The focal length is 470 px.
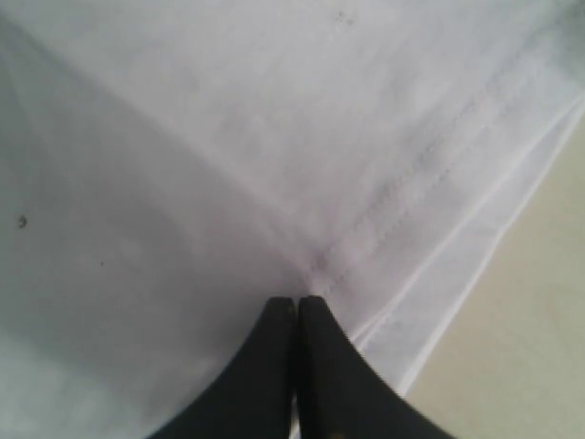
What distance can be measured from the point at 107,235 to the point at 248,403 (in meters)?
0.07

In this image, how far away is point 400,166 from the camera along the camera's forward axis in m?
0.14

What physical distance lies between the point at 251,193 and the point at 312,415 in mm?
62

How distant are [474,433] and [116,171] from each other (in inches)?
4.64

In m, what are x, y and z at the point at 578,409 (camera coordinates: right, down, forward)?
(0.076, 0.050, 0.127)

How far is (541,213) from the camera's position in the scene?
13.2 centimetres

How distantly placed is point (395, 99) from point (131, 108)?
0.244 ft

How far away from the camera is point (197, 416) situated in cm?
6.9

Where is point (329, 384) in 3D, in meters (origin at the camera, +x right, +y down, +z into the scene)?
(0.006, 0.027, 0.079)

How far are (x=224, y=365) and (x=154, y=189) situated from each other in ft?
0.17

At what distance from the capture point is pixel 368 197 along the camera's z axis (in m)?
0.13

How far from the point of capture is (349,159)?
5.28 inches

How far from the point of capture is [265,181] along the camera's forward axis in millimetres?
130

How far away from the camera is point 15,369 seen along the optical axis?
4.72 inches

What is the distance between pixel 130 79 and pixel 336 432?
104mm

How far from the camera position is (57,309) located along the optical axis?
0.12 m

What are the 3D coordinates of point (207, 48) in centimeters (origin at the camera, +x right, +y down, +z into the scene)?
(-2.4, -4.8, 13.1)

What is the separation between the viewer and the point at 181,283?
12.6cm
